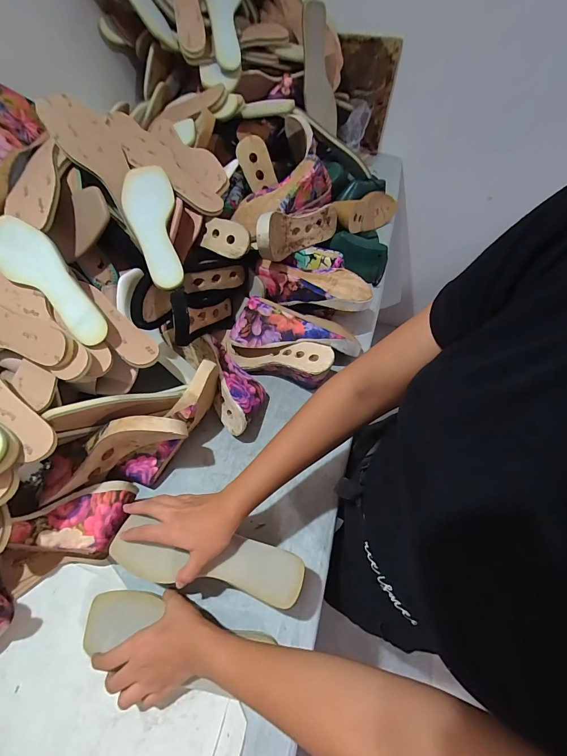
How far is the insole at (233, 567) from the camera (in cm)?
41.3
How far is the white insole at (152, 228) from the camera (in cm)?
54.4
